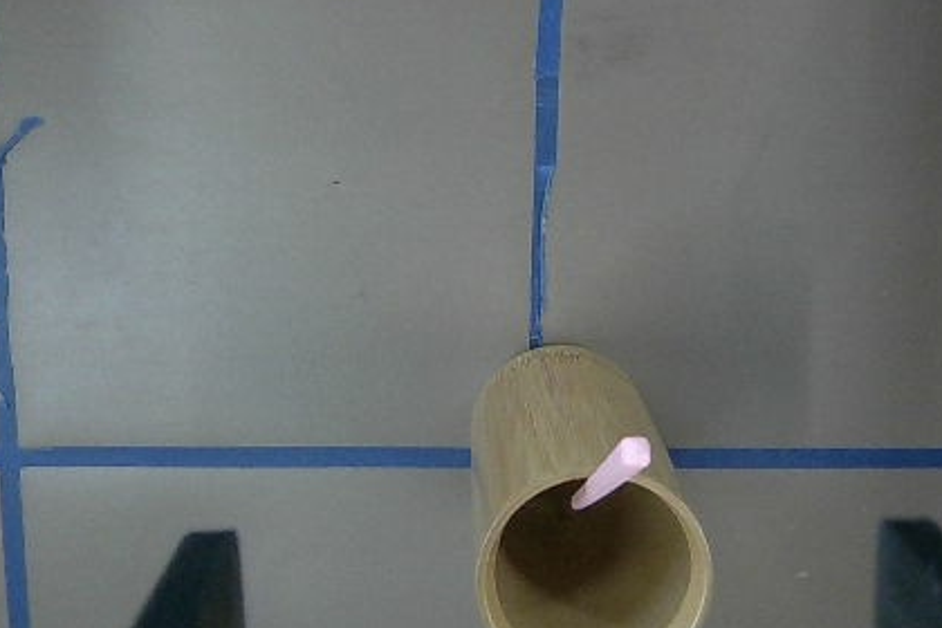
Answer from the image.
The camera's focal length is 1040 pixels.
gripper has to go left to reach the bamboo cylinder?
Nope.
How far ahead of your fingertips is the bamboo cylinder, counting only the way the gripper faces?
To be level with the bamboo cylinder, the gripper must still advance 0.230 metres.
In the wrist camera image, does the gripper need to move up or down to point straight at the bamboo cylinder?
In image space, the end effector points at the bamboo cylinder after moving down.
